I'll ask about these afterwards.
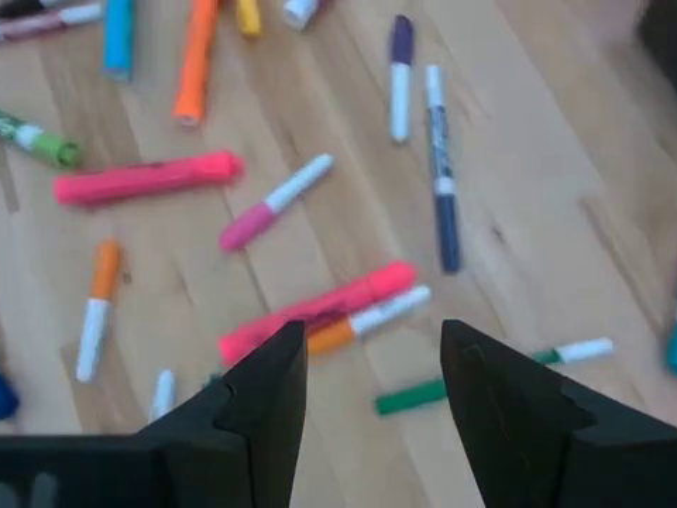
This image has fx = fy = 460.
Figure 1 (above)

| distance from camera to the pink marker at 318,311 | 10.4 in |
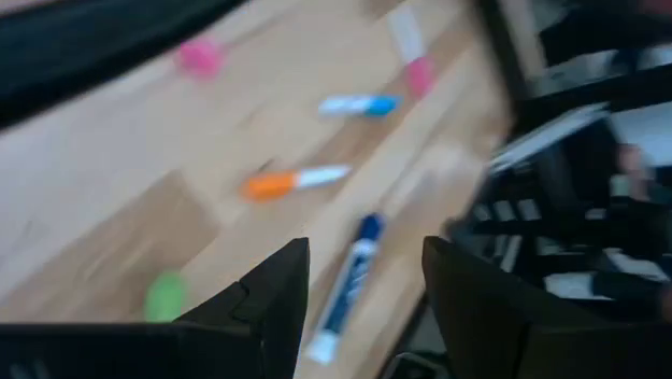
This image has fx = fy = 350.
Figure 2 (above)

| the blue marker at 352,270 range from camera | 10.4 in |
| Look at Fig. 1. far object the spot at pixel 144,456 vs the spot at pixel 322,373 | the spot at pixel 322,373 |
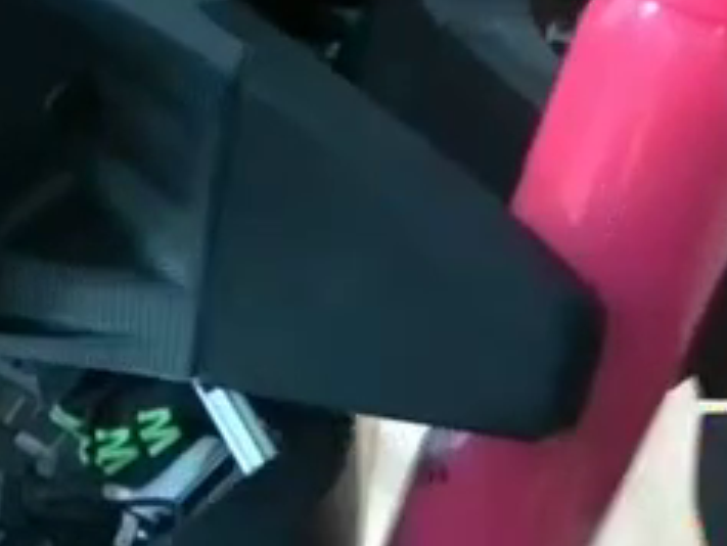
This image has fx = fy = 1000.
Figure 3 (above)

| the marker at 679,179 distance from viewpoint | 2.6 in |
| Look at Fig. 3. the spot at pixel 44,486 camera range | 33.8 in |
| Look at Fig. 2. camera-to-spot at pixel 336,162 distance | 10.9 in |
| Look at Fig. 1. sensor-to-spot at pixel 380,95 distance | 12.0 in |
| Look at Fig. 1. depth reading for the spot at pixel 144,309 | 11.3 in |
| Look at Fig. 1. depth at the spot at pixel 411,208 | 11.3 in |
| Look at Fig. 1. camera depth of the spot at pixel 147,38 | 12.8 in |
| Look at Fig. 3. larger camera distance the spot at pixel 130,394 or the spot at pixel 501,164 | the spot at pixel 130,394 |
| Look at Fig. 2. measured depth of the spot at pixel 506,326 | 2.5 in |
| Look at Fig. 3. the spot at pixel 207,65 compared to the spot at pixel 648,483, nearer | the spot at pixel 207,65 |
